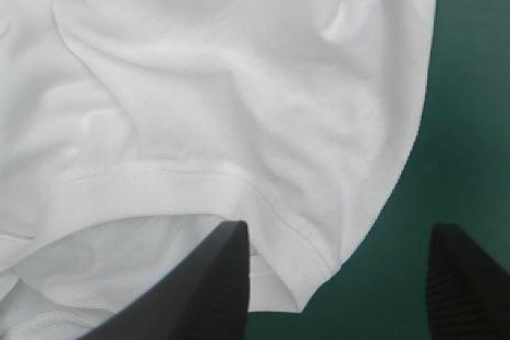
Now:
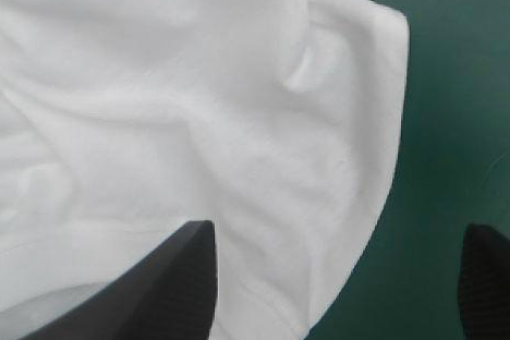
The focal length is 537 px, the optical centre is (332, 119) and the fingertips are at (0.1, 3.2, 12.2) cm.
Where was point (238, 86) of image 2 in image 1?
[278, 40]
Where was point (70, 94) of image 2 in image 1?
[126, 45]
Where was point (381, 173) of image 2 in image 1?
[408, 121]
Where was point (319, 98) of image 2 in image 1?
[352, 51]
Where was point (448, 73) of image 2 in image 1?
[472, 26]
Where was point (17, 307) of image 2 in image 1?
[81, 233]
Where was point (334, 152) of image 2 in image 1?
[364, 102]
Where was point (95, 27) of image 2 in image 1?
out of view
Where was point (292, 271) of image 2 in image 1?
[326, 209]
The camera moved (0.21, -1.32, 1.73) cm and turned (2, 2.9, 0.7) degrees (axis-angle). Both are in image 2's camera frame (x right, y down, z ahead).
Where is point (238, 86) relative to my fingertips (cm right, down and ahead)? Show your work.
In image 1: (278, 40)
Lens distortion: small
Corrected for the turn = (278, 40) rotated by (-2, -2.9, -0.7) degrees = (250, 59)
Disparity in y = 59 − 86 = -27 px
Pixels from centre = 59 − 119 = -60 px
Depth = (focal length × move down − pixels from centre × move ahead) ÷ disparity = (537 × (-1.32) − (-60) × 1.73) ÷ (-27) = (-708.84 − (-103.8)) ÷ (-27) = -605.04 ÷ (-27) = 22.4 cm
Right of the camera = (x − centre x) × depth ÷ focal length = (238 − 332) × 22.4 ÷ 537 = -3.9 cm
Down from the camera = (y − centre y) × depth ÷ focal length = (86 − 119) × 22.4 ÷ 537 = -1.4 cm
Offset = (right, down, depth) − fingertips = (-3.9, -1.4, 22.4) − (0.1, 3.2, 12.2) = (-4.0, -4.6, 10.2) cm
Between the fingers? no
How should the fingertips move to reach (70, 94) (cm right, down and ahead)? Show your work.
In image 1: (126, 45)
Lens distortion: small
Corrected for the turn = (126, 45) rotated by (-2, -2.9, -0.7) degrees = (94, 65)
Disparity in y = 65 − 94 = -29 px
Pixels from centre = 65 − 119 = -54 px
Depth = (focal length × move down − pixels from centre × move ahead) ÷ disparity = (537 × (-1.32) − (-54) × 1.73) ÷ (-29) = (-708.84 − (-93.42)) ÷ (-29) = -615.42 ÷ (-29) = 21.2 cm
Right of the camera = (x − centre x) × depth ÷ focal length = (70 − 332) × 21.2 ÷ 537 = -10.3 cm
Down from the camera = (y − centre y) × depth ÷ focal length = (94 − 119) × 21.2 ÷ 537 = -1.0 cm
Offset = (right, down, depth) − fingertips = (-10.3, -1.0, 21.2) − (0.1, 3.2, 12.2) = (-10.4, -4.2, 9.0) cm
Between the fingers? no
